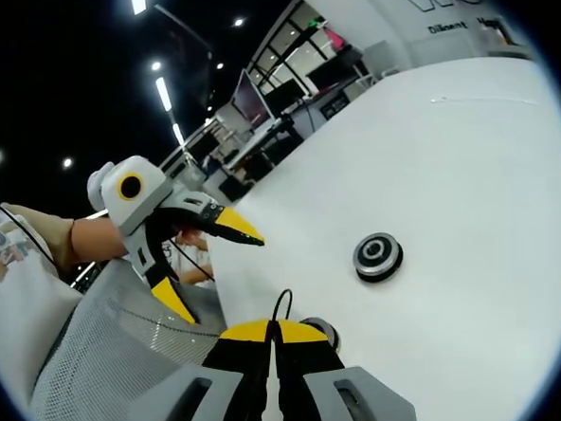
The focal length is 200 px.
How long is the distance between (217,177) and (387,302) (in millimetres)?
3423

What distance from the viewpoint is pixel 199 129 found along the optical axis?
13.872 feet

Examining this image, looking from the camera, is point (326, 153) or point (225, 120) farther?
point (225, 120)

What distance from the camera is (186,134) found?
4201 mm

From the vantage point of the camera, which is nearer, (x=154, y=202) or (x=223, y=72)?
(x=154, y=202)

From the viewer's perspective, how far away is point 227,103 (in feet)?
14.386

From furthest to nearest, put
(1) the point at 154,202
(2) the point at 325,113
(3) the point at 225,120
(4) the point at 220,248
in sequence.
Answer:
(3) the point at 225,120 → (2) the point at 325,113 → (4) the point at 220,248 → (1) the point at 154,202

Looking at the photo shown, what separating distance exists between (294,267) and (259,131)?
75.1cm

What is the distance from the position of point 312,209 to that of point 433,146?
21.9 centimetres

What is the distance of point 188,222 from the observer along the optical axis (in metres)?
0.204

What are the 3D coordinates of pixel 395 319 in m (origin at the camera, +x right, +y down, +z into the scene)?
(0.087, 0.079, 0.115)

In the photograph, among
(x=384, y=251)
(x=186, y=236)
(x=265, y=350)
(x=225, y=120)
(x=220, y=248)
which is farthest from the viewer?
(x=225, y=120)

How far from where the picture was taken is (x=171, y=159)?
418.0 centimetres

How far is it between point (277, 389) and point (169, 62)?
328.6cm

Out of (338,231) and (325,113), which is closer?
(338,231)

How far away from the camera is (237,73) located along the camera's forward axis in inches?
134.99

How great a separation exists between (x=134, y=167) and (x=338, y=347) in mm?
247

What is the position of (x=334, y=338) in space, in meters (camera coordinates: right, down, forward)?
(0.041, 0.093, 0.121)

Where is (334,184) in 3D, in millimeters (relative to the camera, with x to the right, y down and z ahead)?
(90, -44, 327)

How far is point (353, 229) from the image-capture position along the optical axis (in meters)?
0.218

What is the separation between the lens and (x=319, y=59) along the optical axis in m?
2.571

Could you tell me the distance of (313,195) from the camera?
346 mm

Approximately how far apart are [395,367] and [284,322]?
0.087m
